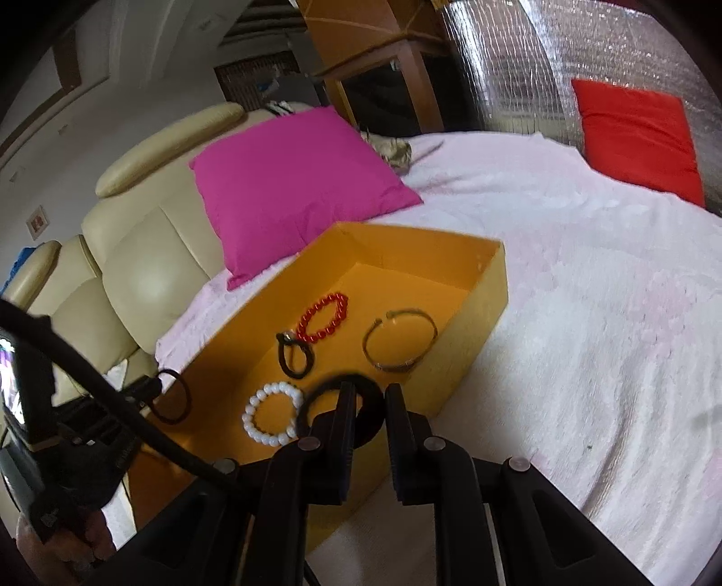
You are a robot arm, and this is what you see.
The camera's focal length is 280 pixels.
- What's the distance to point (253, 146) from the camera position? Reply in plain English.
- I'd estimate 45.2 centimeters.
- Along the viewing direction, how far away is point (462, 277)? Reply in plain English.
- Its depth is about 23.0 centimeters.
- So how far is point (375, 93) from point (451, 291)? Reply in plain English.
- The distance is about 91.8 centimeters.
- camera to point (358, 211) distance pls
Reply in plain English.
- Depth: 46.4 centimeters.
- Estimate how far from the lens point (451, 291) is. Reply in plain English.
- I'd say 24.6 centimeters.
